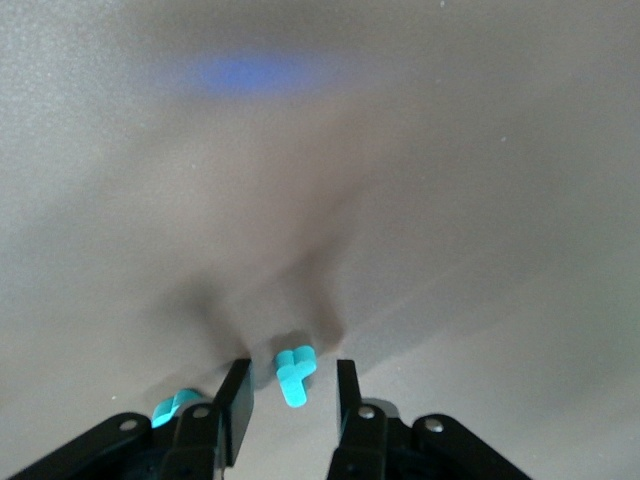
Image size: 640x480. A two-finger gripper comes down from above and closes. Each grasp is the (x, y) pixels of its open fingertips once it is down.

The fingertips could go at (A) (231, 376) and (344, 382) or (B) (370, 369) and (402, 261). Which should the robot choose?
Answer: A

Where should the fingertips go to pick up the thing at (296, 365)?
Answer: [[250, 376], [337, 366]]

